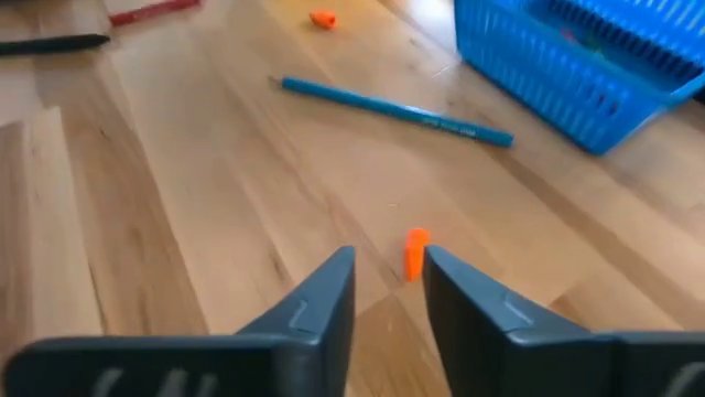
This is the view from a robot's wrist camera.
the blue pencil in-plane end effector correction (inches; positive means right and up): 0.9, 1.0
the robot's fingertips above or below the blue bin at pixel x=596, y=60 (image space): below
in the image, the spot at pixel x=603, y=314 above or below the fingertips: below
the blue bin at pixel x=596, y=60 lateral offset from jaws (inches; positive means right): 4.1
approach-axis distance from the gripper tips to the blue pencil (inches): 5.4
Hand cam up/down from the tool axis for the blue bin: up
